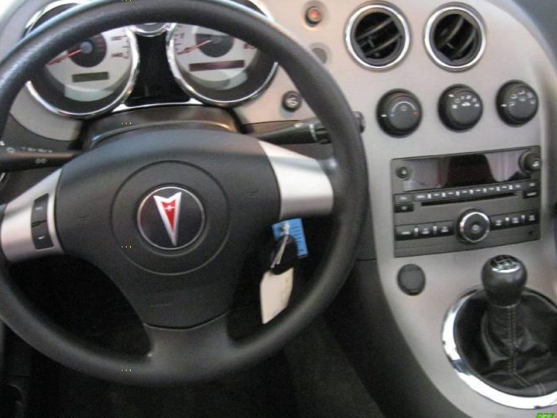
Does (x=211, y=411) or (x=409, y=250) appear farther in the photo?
(x=211, y=411)

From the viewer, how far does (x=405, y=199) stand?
998 millimetres

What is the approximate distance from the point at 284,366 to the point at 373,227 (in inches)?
23.2

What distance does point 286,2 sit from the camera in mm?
949

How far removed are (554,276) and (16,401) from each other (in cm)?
95

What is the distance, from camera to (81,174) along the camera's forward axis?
75cm

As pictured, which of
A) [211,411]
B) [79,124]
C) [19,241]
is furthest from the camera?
[211,411]

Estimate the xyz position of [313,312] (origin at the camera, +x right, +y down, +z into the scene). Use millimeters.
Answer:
(43, 127, 765)

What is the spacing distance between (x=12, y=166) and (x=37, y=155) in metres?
0.03

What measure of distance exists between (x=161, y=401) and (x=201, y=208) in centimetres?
79

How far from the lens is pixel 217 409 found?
1395mm

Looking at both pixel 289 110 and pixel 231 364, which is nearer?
pixel 231 364

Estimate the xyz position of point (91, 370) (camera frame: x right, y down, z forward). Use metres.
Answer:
(-0.22, 0.19, 0.74)

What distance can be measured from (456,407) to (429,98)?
1.59ft

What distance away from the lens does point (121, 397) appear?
1384 mm

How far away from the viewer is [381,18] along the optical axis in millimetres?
995

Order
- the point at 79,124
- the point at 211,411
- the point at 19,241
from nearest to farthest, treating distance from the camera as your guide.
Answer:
the point at 19,241, the point at 79,124, the point at 211,411

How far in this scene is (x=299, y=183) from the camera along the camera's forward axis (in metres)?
0.77

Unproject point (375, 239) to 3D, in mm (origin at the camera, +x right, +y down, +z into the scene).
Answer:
(157, 50, 1002)

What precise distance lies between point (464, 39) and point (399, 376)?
563mm

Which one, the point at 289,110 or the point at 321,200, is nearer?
the point at 321,200

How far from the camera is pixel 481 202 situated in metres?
1.02

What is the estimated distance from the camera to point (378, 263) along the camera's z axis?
101 centimetres
